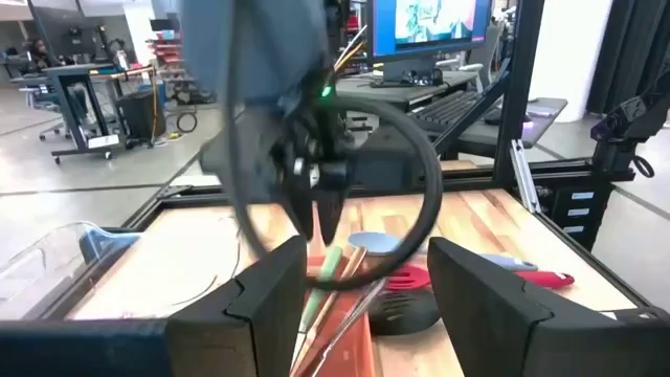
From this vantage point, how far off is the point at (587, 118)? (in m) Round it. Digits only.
3.89
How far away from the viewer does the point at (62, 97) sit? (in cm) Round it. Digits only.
340
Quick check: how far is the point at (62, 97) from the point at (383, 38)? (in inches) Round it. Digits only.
152
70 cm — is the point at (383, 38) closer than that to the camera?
Nope.
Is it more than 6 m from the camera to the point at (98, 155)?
Nope.
